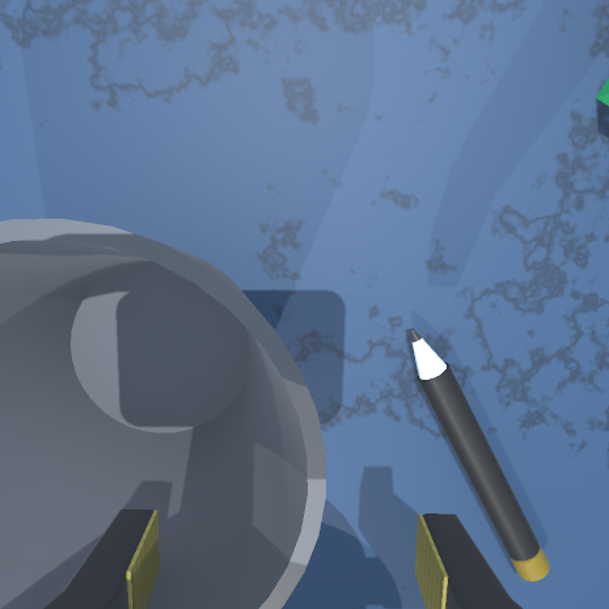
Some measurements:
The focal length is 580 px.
What's the camera depth reading for the pen at 478,461? Roughly is fine. Use a full sentence. From where the picture was taken, the pen at 478,461 is about 17 centimeters away.
Depth of the cup at 101,431 from the viewer? Roughly is fine. Use a full sentence. The cup at 101,431 appears at a camera distance of 16 centimeters.
What's the distance between the point at 279,202 and the point at 198,435? Roughly is fine. Use a full sentence. Measured point to point, the point at 279,202 and the point at 198,435 are 7 centimeters apart.
Does the point at 576,456 appear deeper in the image than the point at 98,469? yes
which is nearer, the point at 393,26 or the point at 559,548
Use a full sentence. The nearer to the camera, of the point at 393,26 and the point at 559,548, is the point at 393,26.
Not the pixel distance, the real one: how far is the cup at 101,431 from the pen at 478,461? Roughly is fine. Use a full sentence. Measured in 3D, the distance from the cup at 101,431 to the pen at 478,461 is 11 centimeters.
how far away is the point at 161,208 from the camera in this shot
Roughly is fine. Use a full sentence. The camera's distance to the point at 161,208 comes out to 17 centimeters.
